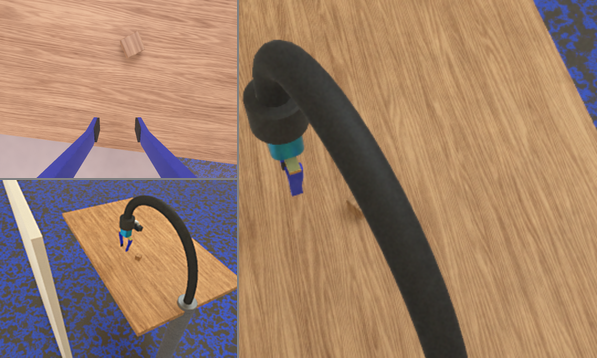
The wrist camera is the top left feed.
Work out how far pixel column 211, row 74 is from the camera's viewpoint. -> ~19.2 cm.
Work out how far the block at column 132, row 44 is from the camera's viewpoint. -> ~15.0 cm.
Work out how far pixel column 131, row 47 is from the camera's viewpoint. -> ~15.2 cm.
